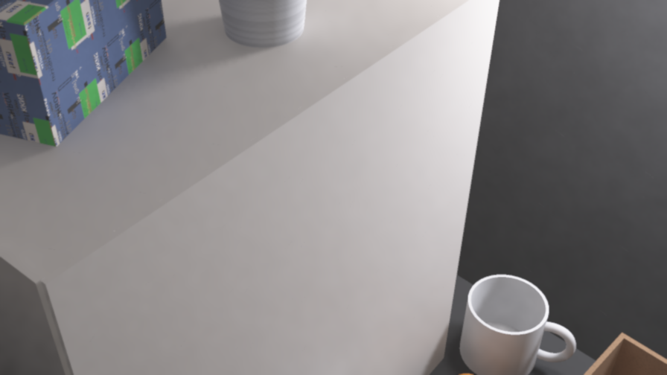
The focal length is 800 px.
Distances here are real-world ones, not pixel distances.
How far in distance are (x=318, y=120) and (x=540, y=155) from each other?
857 mm

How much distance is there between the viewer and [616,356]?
859 mm

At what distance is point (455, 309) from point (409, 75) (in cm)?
47.6

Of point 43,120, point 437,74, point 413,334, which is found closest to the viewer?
point 43,120

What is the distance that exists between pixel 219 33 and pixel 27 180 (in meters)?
0.180

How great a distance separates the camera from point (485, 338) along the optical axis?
854 mm

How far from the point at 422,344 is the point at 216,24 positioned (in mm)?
427

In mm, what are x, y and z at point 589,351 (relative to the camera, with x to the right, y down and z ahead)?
(451, 289, 1405)

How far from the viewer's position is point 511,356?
2.815 ft

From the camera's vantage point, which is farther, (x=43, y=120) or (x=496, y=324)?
(x=496, y=324)

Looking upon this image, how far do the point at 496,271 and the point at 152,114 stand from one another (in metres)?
1.108

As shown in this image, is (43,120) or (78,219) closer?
(78,219)

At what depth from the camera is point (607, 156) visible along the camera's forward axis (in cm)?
118.7

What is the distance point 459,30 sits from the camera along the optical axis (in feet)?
1.952

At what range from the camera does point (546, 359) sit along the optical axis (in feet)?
2.907

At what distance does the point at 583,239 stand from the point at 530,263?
134 mm

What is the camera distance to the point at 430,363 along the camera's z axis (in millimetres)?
880

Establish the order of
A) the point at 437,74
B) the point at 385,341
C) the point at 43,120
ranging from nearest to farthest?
the point at 43,120
the point at 437,74
the point at 385,341

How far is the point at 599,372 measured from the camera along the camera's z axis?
830 mm

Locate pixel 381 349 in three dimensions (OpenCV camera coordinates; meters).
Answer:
(0.045, 0.150, 0.740)

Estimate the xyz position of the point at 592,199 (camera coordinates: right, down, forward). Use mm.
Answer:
(403, 18, 1245)

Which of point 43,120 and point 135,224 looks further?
point 43,120

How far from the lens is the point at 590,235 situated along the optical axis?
1281mm
